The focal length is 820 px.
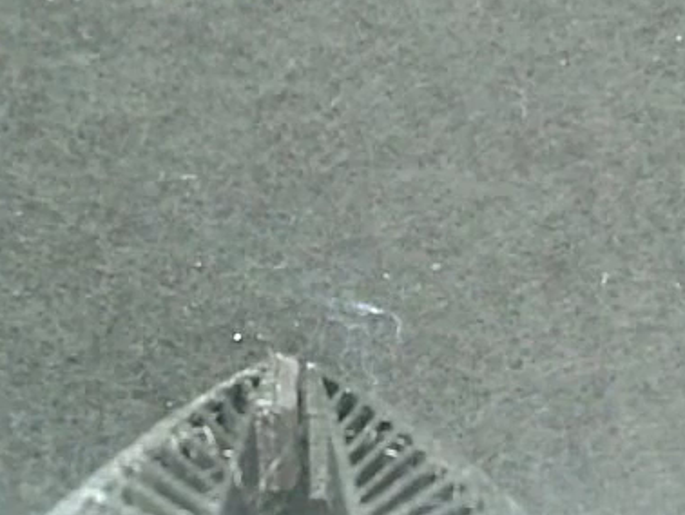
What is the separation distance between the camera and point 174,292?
0.135m

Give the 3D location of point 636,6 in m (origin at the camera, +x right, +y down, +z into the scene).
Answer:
(0.047, -0.040, 0.134)

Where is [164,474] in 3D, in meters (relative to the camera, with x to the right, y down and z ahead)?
(-0.021, 0.026, 0.098)

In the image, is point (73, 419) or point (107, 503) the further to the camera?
point (73, 419)

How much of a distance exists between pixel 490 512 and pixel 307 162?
0.065 m

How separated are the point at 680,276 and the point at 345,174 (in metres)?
0.055

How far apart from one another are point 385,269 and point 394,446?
0.036 meters

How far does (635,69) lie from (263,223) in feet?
0.212

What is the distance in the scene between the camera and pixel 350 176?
13.5 cm

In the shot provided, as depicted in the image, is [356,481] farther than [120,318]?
No

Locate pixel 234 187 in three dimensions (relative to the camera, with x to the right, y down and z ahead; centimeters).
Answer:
(-1.8, -1.1, 13.5)

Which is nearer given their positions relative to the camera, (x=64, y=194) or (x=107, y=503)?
(x=107, y=503)

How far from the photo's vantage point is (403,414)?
0.434 ft

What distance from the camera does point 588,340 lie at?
132mm

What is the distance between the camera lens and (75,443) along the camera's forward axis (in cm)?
13.5

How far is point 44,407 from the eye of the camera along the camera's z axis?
0.443ft

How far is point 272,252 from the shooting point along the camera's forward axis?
0.135 meters

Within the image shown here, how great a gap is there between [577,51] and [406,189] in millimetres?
35

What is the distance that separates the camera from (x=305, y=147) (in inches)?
5.32

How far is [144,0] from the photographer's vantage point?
13.7 centimetres
